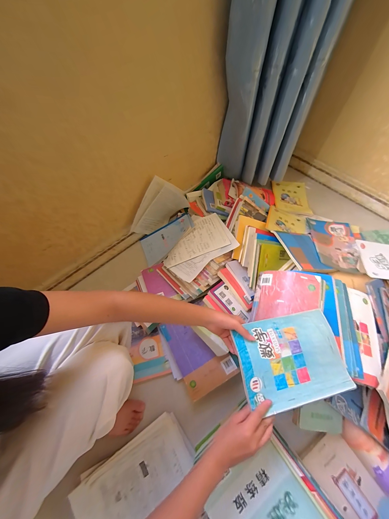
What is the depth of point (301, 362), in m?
0.430
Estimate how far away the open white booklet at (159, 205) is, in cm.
83.4
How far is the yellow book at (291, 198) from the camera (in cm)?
96.3
